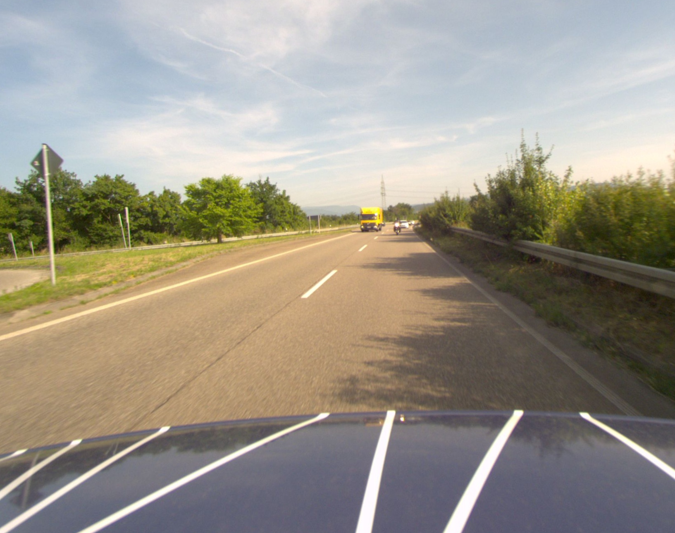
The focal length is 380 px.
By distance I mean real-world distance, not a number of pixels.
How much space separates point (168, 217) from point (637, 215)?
50.2m

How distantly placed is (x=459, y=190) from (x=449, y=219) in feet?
6.50

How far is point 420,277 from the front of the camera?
414 inches

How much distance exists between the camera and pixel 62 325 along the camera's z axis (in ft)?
24.7

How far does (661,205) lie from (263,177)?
2190 inches

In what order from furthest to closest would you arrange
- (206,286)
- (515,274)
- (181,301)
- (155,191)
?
1. (155,191)
2. (206,286)
3. (181,301)
4. (515,274)

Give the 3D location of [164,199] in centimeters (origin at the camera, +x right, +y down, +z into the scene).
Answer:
(-1948, -798, 4637)

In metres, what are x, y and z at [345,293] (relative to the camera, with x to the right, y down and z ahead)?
(0.27, 0.60, 8.84)

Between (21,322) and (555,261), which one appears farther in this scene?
(21,322)

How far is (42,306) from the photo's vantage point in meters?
8.17

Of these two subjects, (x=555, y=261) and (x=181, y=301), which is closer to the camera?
(x=555, y=261)

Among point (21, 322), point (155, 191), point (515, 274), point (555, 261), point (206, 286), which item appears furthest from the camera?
point (155, 191)

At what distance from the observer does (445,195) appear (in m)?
24.3

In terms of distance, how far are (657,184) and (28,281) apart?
2000cm

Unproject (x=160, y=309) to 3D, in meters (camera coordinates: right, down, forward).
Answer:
(-3.47, 0.81, 8.36)

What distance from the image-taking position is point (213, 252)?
20294 millimetres

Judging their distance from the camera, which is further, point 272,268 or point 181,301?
point 272,268

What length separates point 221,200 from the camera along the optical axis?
101 feet

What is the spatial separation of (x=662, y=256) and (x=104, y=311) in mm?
9898

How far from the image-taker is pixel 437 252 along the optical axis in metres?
17.4

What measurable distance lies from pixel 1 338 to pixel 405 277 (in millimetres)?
8128

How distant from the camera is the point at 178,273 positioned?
1409cm

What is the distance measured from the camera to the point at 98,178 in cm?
4056
